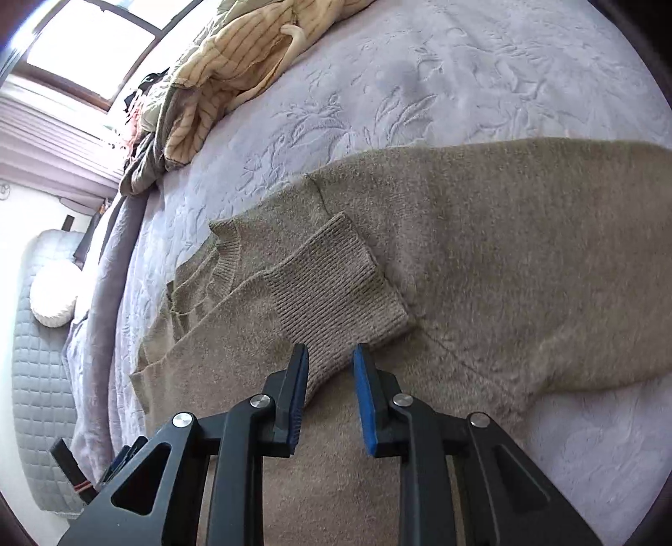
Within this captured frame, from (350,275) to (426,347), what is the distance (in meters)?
0.060

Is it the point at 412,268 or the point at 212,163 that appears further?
the point at 212,163

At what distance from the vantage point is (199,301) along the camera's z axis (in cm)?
23.9

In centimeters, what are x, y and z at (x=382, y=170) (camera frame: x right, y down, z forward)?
(3.4, -7.4, 15.2)

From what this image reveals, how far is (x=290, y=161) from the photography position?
0.202m

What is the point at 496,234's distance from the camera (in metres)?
0.113

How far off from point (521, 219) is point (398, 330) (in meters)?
0.091

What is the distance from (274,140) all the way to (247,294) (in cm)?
14.8

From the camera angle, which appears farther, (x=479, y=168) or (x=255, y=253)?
(x=255, y=253)

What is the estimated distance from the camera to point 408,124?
15.2cm

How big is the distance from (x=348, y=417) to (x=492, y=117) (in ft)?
0.694

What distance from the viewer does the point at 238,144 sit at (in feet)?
0.815

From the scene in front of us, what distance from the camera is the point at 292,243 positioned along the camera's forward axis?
183 mm

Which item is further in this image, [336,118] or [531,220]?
[336,118]

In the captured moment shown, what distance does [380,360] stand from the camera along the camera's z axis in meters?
0.134

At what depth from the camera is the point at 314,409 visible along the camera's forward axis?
0.487 ft

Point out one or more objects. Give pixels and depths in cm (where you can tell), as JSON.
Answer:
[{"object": "sweater", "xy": [525, 252], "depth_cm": 10.3}, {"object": "window", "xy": [93, 46]}]

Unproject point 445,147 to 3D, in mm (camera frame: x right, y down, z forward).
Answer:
(74, -88, 136)
